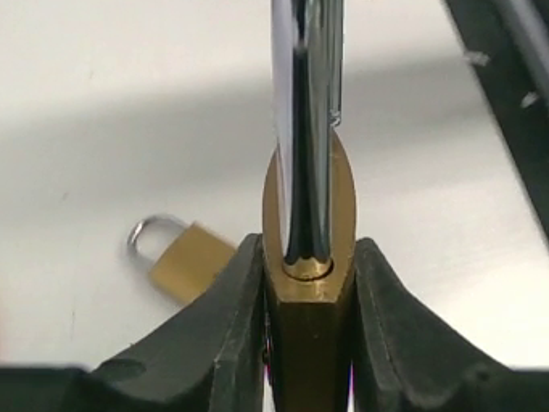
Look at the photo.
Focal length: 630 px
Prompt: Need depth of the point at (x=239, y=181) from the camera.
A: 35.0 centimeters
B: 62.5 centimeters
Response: A

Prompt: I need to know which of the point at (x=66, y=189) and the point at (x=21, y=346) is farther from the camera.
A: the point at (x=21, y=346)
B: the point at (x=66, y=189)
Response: B

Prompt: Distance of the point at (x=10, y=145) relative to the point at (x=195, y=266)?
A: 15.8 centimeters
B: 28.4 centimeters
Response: A

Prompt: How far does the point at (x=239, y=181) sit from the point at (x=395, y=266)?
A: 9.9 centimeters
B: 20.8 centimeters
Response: A

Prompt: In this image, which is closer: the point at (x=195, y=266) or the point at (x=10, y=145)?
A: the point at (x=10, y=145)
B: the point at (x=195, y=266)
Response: B

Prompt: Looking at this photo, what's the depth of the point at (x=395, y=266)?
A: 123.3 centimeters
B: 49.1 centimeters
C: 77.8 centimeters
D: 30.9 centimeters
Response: D

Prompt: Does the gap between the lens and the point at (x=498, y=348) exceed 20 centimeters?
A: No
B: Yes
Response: B

